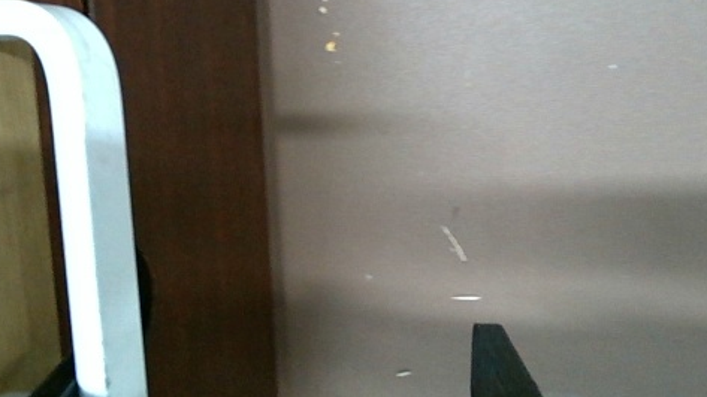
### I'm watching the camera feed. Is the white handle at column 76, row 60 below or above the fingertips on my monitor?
The white handle at column 76, row 60 appears above the fingertips in the image.

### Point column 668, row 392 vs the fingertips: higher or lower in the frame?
In the frame, point column 668, row 392 appears lower than the fingertips.

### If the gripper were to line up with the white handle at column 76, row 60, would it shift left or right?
Left, as far as I can tell.

